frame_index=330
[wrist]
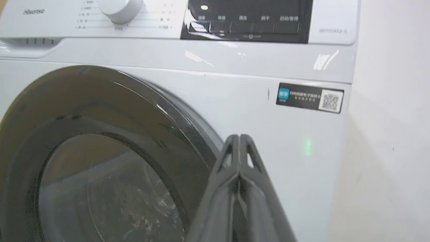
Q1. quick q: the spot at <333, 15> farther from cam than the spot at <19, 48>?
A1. No.

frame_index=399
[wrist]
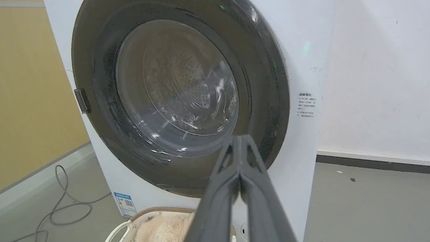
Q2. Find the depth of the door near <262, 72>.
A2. 34.1 cm.

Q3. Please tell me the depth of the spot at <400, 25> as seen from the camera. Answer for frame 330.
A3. 57.4 cm.

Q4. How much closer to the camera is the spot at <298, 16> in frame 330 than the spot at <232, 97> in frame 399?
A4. 23.0 cm.

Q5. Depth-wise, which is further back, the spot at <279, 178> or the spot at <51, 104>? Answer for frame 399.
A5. The spot at <51, 104>.

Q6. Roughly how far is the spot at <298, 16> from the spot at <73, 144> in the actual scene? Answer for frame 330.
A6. 37.1 cm.

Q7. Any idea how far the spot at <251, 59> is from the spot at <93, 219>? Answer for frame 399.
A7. 83.1 cm.

